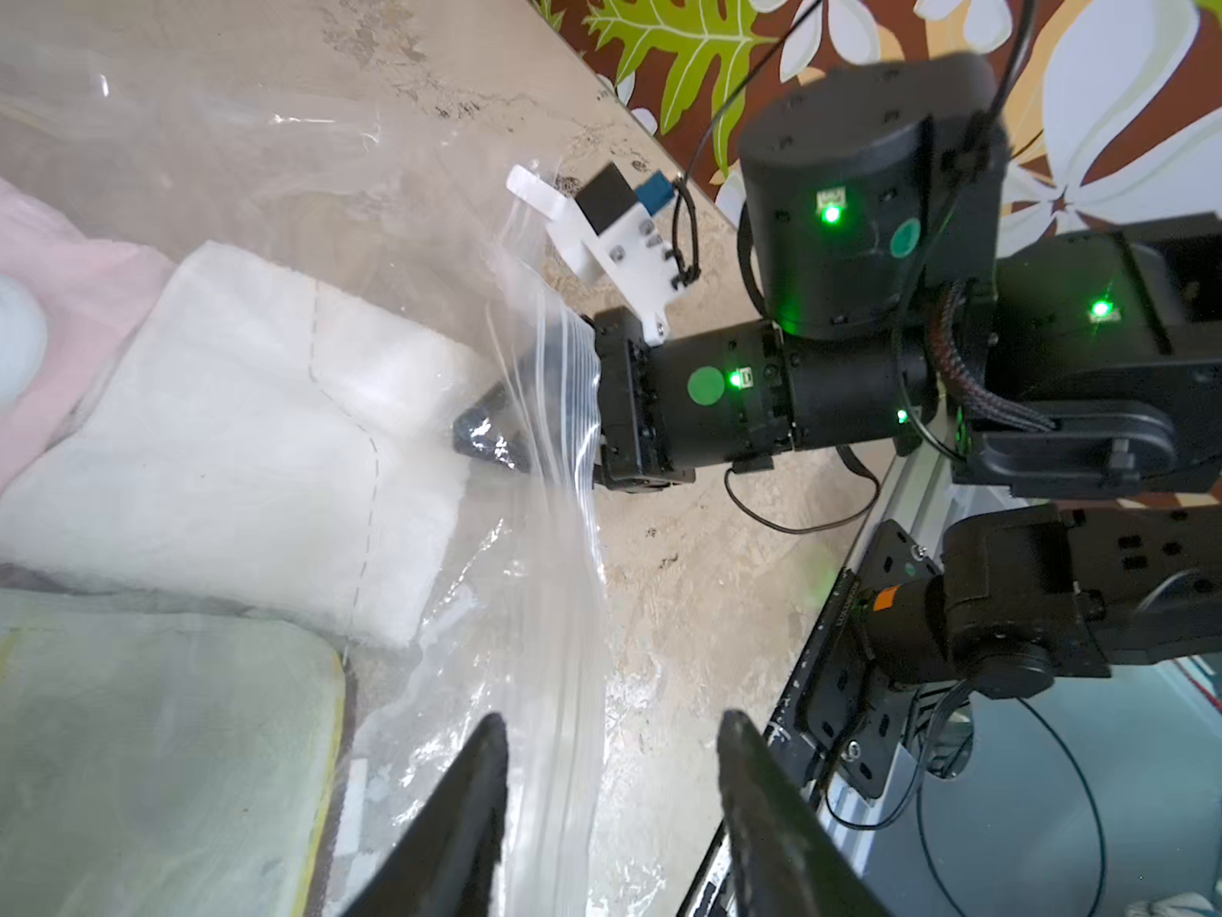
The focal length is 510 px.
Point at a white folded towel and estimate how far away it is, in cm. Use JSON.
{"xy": [227, 446], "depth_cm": 23.6}
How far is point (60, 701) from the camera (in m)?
0.175
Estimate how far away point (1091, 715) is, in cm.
46.7
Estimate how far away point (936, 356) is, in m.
0.162
